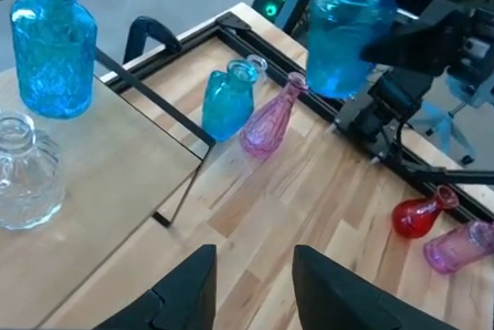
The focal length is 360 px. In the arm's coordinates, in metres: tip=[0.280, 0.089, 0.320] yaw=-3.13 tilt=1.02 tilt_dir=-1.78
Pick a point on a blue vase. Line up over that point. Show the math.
Blue vase: pixel (54, 29)
Spot straight below the gripper: below the picture
Error right in the picture ≈ -0.120 m
Error up in the picture ≈ 0.216 m
Picture right, in the arm's axes = (cos(yaw), sin(yaw)) = (cos(-3.13), sin(-3.13)) = (-1.000, -0.012)
Picture up, in the arm's axes = (-sin(yaw), cos(yaw)) = (0.012, -1.000)
Move = error right × picture right + error up × picture up = -0.120 × (-1.000, -0.012) + 0.216 × (0.012, -1.000) = (0.123, -0.215) m
Target = tip + move = (0.280, 0.089) + (0.123, -0.215) = (0.403, -0.126) m
Distance to move = √(0.123² + (-0.215)²) = 0.248 m
Lined up to begin with (within 0.02 m)? 0.248 ≥ 0.02, so no
